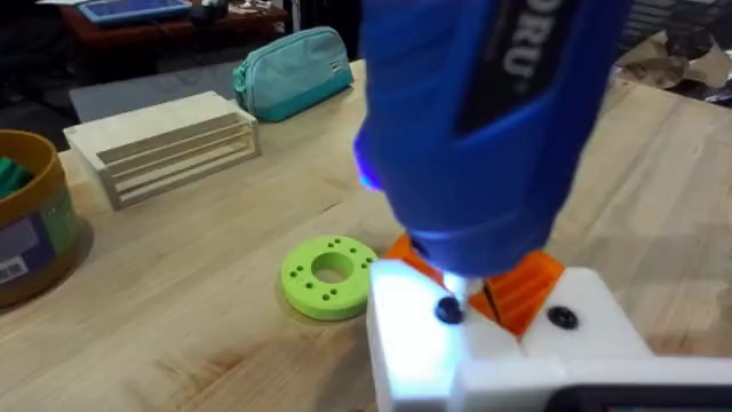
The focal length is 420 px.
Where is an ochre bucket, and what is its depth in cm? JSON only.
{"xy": [39, 219], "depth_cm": 32.0}
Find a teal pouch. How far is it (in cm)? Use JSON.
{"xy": [293, 72], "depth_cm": 62.8}
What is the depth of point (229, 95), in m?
1.294
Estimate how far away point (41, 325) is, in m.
0.328
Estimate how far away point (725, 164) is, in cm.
59.4
